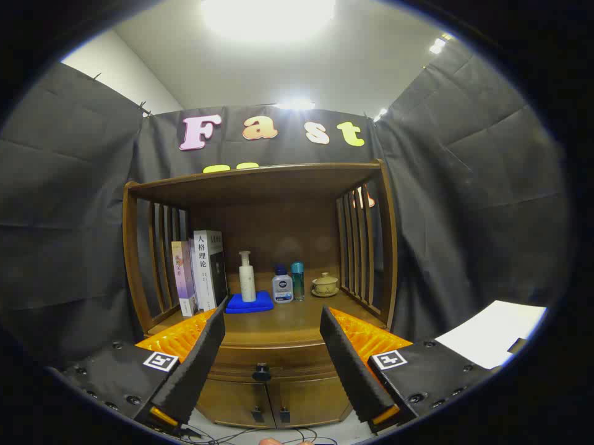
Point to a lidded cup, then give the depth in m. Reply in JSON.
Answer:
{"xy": [324, 285], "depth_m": 0.586}

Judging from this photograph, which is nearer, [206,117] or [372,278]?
[372,278]

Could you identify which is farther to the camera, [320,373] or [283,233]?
[283,233]

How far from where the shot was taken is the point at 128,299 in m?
0.625

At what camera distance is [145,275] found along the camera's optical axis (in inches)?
28.96

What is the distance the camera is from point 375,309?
0.414 meters

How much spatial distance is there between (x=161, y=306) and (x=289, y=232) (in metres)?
0.482

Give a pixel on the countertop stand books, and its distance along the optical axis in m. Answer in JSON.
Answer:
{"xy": [199, 272], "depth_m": 0.447}

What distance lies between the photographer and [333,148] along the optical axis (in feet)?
4.569

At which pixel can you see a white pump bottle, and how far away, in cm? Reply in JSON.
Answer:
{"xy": [247, 279], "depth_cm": 55.3}

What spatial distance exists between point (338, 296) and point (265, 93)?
9.532 feet

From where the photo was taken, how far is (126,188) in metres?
0.323

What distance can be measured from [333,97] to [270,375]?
10.065 feet

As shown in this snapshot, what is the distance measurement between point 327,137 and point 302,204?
995mm

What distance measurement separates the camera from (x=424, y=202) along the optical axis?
3.366 feet

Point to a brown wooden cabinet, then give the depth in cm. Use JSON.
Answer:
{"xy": [257, 204], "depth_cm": 69.2}

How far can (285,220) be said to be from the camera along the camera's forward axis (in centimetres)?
69.5

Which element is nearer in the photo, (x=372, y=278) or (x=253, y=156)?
(x=372, y=278)

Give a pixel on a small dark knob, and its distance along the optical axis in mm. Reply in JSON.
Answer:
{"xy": [262, 372], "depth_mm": 288}

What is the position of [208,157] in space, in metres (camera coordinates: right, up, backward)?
(-0.565, 0.497, -1.168)

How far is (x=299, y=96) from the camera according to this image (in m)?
2.278

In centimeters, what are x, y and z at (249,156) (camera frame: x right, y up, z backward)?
(-30.2, 50.2, -123.3)
